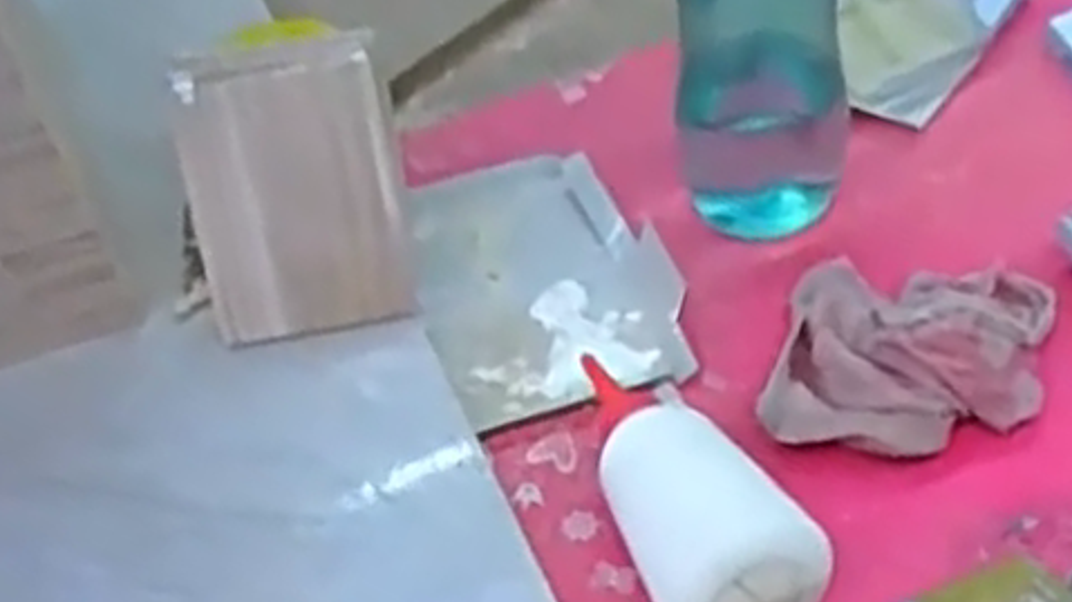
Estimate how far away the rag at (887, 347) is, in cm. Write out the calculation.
Opposite edges: (766, 379), (1044, 397)
True size ~ 11.7 cm
Apparent size = sqrt((1044 - 766)**2 + (397 - 379)**2) = 279 px
Focal length ~ 1540 px
Distance = focal length * true size / apparent size = 1540 * 11.7 / 279 = 64.6 cm
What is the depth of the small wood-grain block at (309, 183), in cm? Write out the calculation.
Opposite edges: (257, 23), (319, 333)
True size ~ 13.9 cm
Apparent size = sqrt((319 - 257)**2 + (333 - 23)**2) = 316 px
Distance = focal length * true size / apparent size = 1540 * 13.9 / 316 = 67.7 cm
